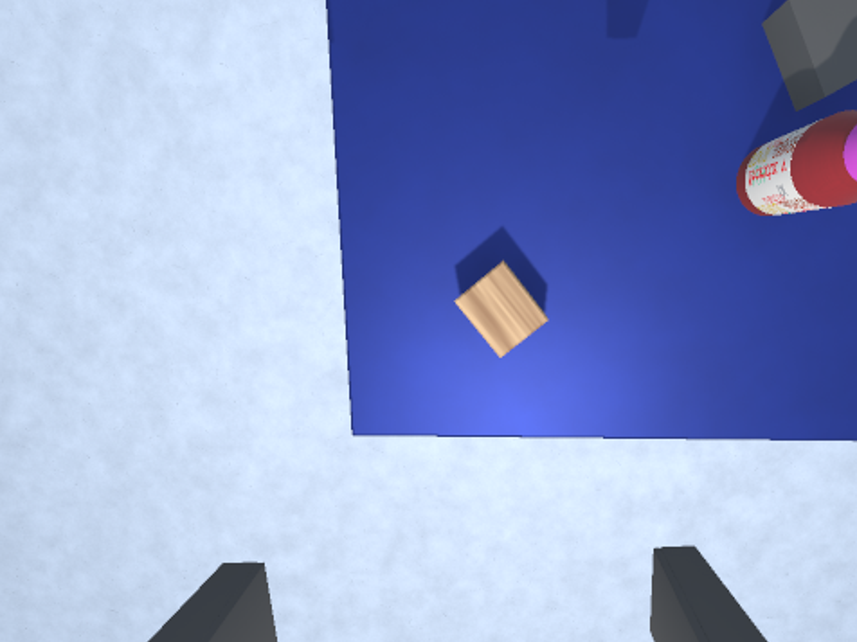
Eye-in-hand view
How far is it from the fingertips to the bottle? I need it in centimeters. No need to be exact. Spell it out.
twenty-seven centimetres

Given the gripper's current pointing direction, how far ahead of the fingertips is the block at (839, 33)? I need it in centimeters. No need to be exact. Spell it out.
twenty-five centimetres

Identify whether the surface at (780, 329) is left or right of the gripper in the image.
right

Is the block at (839, 33) on the left or right of the gripper as seen in the photo?
right

Tell me the along-axis distance from the gripper's tips to the block at (501, 310). I need it in centimeters. No need to be exact. Spell it out.
twenty-five centimetres

